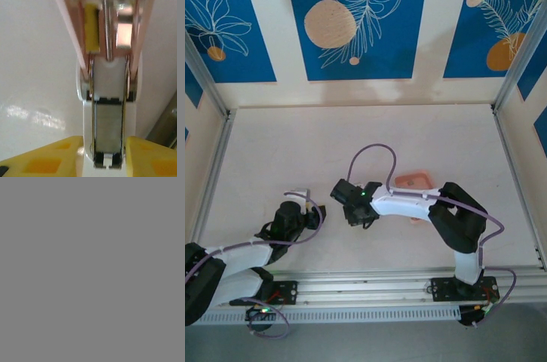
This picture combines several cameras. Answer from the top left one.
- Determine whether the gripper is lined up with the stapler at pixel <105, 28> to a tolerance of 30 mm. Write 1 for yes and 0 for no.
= 0
